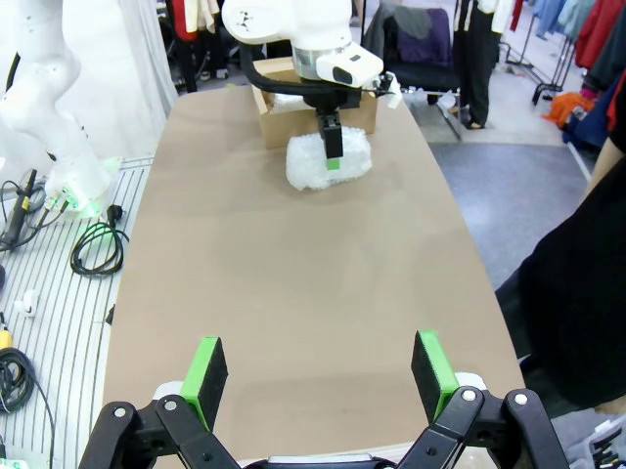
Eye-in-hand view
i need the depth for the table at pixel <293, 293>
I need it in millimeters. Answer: 516mm
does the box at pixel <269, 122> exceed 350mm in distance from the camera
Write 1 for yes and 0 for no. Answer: 1
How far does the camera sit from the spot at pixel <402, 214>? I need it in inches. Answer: 23.8in
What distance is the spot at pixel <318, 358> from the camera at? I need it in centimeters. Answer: 45.5cm
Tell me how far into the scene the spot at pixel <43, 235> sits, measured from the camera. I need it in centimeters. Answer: 76.2cm
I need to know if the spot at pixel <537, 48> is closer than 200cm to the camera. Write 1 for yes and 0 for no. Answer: 0
